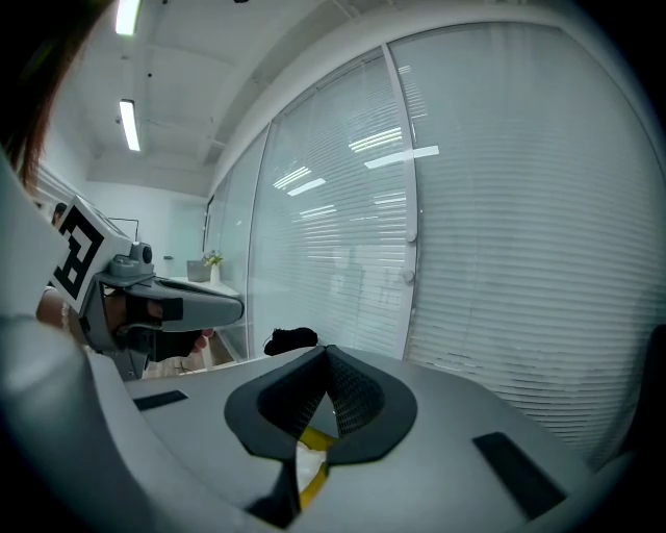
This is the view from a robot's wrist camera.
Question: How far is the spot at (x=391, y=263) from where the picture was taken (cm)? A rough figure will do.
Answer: Depth: 45 cm.

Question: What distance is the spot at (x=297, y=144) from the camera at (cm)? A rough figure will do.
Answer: That's 79 cm.

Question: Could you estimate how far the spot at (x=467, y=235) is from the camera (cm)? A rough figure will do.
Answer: It's 32 cm away.

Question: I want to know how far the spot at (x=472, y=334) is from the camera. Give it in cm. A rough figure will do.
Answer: 30 cm.

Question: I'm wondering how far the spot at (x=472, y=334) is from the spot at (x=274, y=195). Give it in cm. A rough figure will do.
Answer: They're about 113 cm apart.

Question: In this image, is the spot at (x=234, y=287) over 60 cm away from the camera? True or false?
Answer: true

